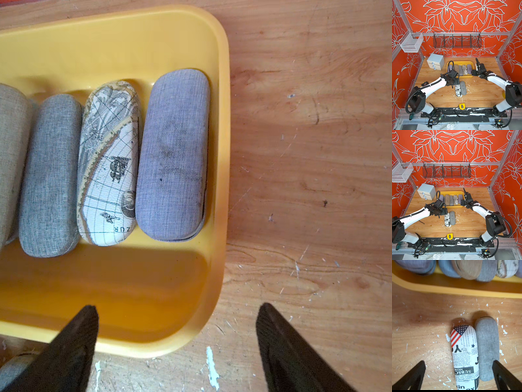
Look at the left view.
[INFO] fingertips to the map case seen at (109, 162): 14.5 centimeters
[INFO] fingertip distance (the tray seen at (223, 136)): 10.6 centimeters
